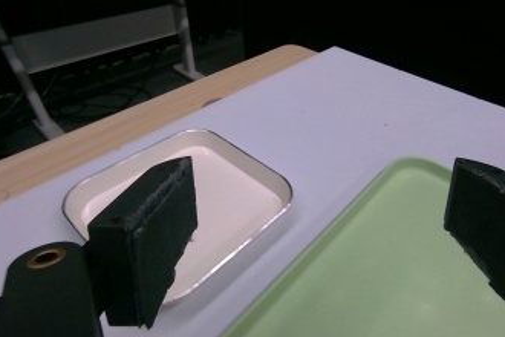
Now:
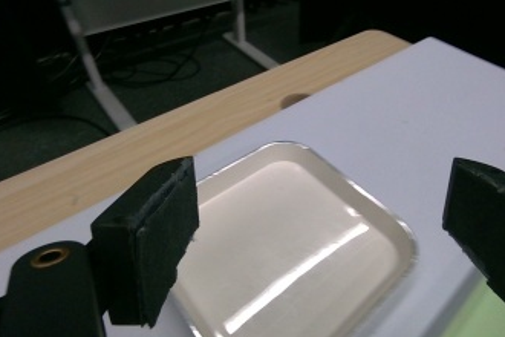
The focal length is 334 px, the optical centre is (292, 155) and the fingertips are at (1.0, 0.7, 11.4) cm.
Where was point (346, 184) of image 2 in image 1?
[245, 158]
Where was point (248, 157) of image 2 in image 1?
[160, 144]
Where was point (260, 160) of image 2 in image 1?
[173, 146]
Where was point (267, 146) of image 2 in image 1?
[179, 134]
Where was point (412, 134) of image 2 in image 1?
[308, 119]
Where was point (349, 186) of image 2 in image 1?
[247, 159]
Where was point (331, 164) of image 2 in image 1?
[233, 144]
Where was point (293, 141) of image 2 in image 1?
[203, 129]
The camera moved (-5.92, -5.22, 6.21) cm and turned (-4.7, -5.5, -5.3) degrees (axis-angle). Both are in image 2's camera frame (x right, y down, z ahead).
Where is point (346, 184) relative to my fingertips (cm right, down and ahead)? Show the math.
Same point in image 1: (245, 158)
Lens distortion: small
Without the rotation = (245, 158) rotated by (4.7, 5.5, 5.3) degrees = (278, 128)
Parallax in x = 278 - 346 = -68 px
Pixels from centre = 278 - 292 = -14 px
Depth = (focal length × move right - pixels from centre × move ahead) / parallax = (334 × (-5.92) - (-14) × 6.21) / (-68) = (-1977.28 - (-86.94)) / (-68) = -1890.34 / (-68) = 27.8 cm
Right of the camera = (x - centre x) × depth / focal length = (346 - 292) × 27.8 / 334 = 4.5 cm
Down from the camera = (y - centre y) × depth / focal length = (184 - 155) × 27.8 / 334 = 2.4 cm
Offset = (right, down, depth) - fingertips = (4.5, 2.4, 27.8) - (1.0, 0.7, 11.4) = (3.5, 1.7, 16.4) cm
Between the fingers? no
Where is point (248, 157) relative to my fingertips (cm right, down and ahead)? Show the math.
Same point in image 1: (160, 144)
Lens distortion: small
Without the rotation = (160, 144) rotated by (4.7, 5.5, 5.3) degrees = (198, 107)
Parallax in x = 198 - 248 = -50 px
Pixels from centre = 198 - 292 = -94 px
Depth = (focal length × move right - pixels from centre × move ahead) / parallax = (334 × (-5.92) - (-94) × 6.21) / (-50) = (-1977.28 - (-583.74)) / (-50) = -1393.54 / (-50) = 27.9 cm
Right of the camera = (x - centre x) × depth / focal length = (248 - 292) × 27.9 / 334 = -3.7 cm
Down from the camera = (y - centre y) × depth / focal length = (157 - 155) × 27.9 / 334 = 0.2 cm
Offset = (right, down, depth) - fingertips = (-3.7, 0.2, 27.9) - (1.0, 0.7, 11.4) = (-4.7, -0.5, 16.5) cm
Between the fingers? no
